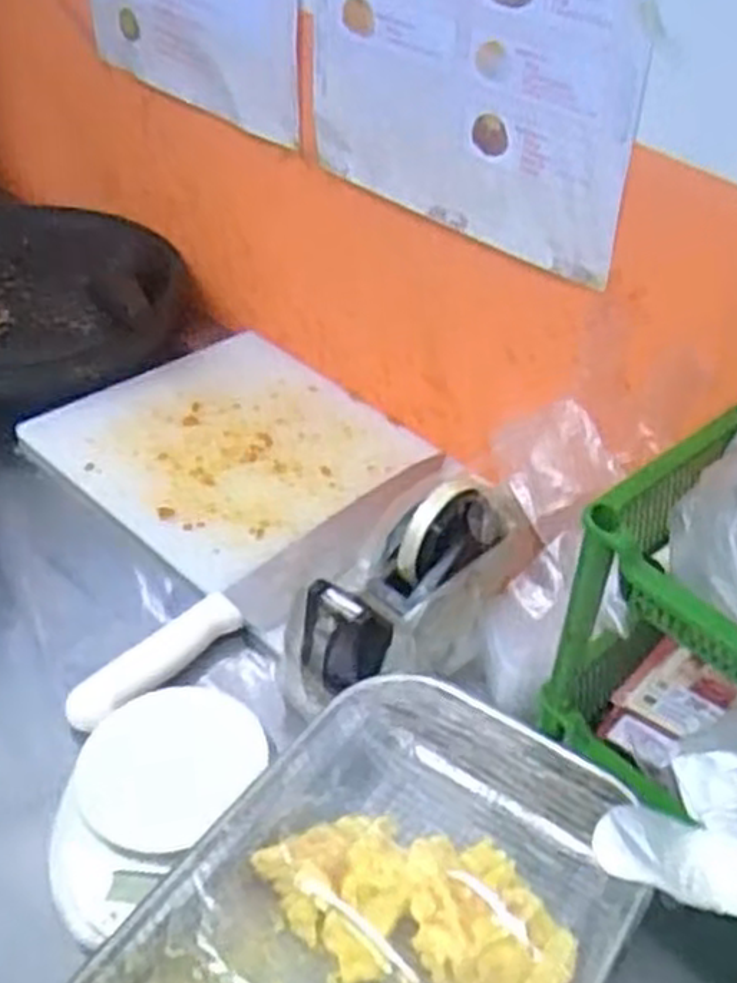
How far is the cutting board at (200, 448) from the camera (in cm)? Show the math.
Edges: (17, 426), (434, 453)
Real span ~ 36.2 cm
Span in the image = sqrt((434 - 17)**2 + (453 - 426)**2) = 418 px
Focal length ~ 1010 px
Distance from the camera = focal length * real span / span in the image = 1010 * 36.2 / 418 = 87.5 cm
